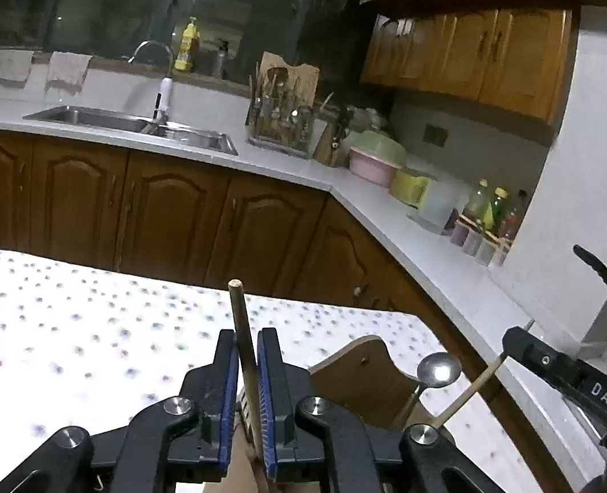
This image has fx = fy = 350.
- Range to the spot at (x=118, y=245)?
A. 3.06 m B. 5.04 m C. 1.13 m D. 1.86 m
- C
- The spot at (x=188, y=102) is how far from the camera?
A. 1.46 m B. 0.78 m C. 2.72 m
- A
- What distance is there between the spot at (x=511, y=147) and the spot at (x=317, y=30)?
A. 1.16 m B. 2.08 m
- A
- The spot at (x=397, y=11) is how far from the spot at (x=188, y=102)?
A. 0.61 m B. 1.12 m
- B
- Measured from the camera, is the spot at (x=397, y=11) farther than the spot at (x=511, y=147)?
A. No B. Yes
- B
- What's the range from the camera to the spot at (x=317, y=30)?
A. 0.53 m B. 1.64 m C. 0.93 m
- B
